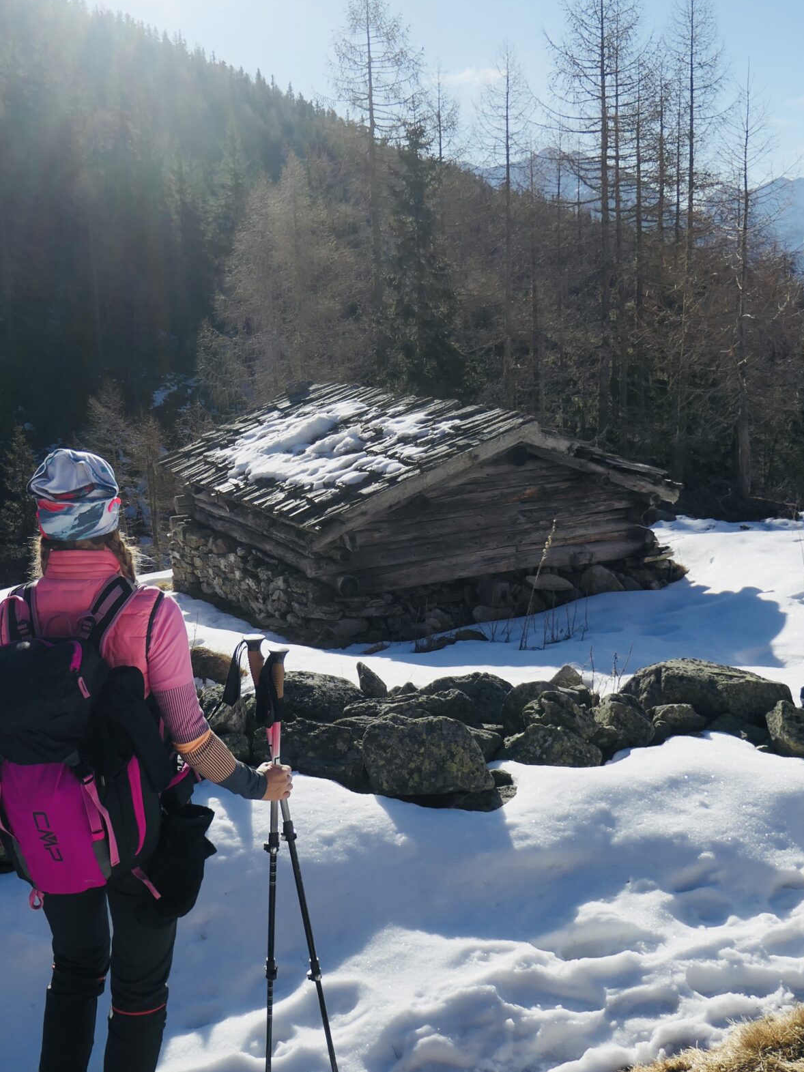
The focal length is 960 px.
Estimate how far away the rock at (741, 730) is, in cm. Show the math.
Edge pixels: (707, 722), (770, 739)
Actual span ≈ 40.6 cm
Apparent span = sqrt((770 - 707)^2 + (739 - 722)^2) = 65 px
Depth = focal length * actual span / apparent span = 960 * 40.6 / 65 = 599.6 cm
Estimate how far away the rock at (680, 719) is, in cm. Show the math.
Edge pixels: (653, 728), (705, 718)
Actual span ≈ 33.5 cm
Apparent span = sqrt((705 - 653)^2 + (728 - 718)^2) = 53 px
Depth = focal length * actual span / apparent span = 960 * 33.5 / 53 = 606.8 cm
